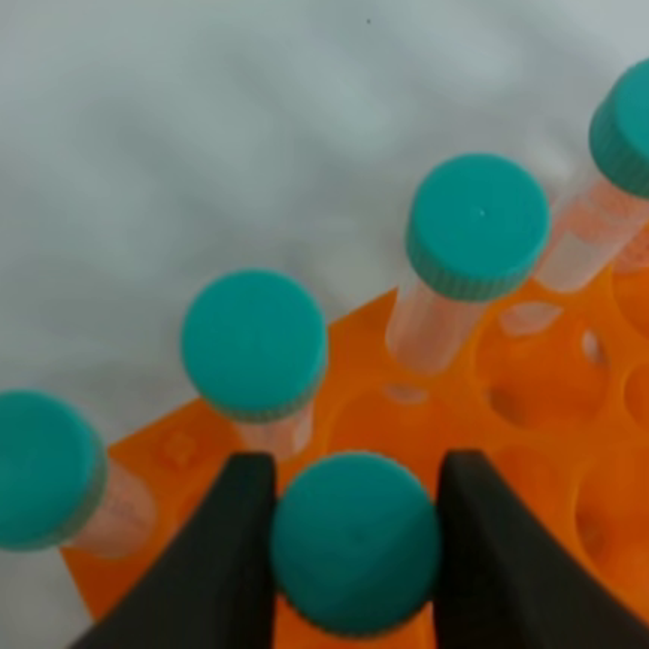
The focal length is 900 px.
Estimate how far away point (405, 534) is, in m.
0.11
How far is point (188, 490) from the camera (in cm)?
16.9
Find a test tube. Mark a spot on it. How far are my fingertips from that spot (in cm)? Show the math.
Where the fingertips would meet: at (358, 515), depth ≈ 12.4 cm
Test tube: at (355, 542), depth ≈ 10.8 cm
Ahead = object depth − fingertip depth = 10.8 − 12.4 = -1.6 cm
Right of the fingertips ≈ -0.1 cm
Down from the fingertips ≈ -0.1 cm
Straight-line distance = √(ahead² + right² + down²) = √((-1.6)² + (-0.1)² + (-0.1)²) = 1.6 cm
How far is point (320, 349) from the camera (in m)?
0.13
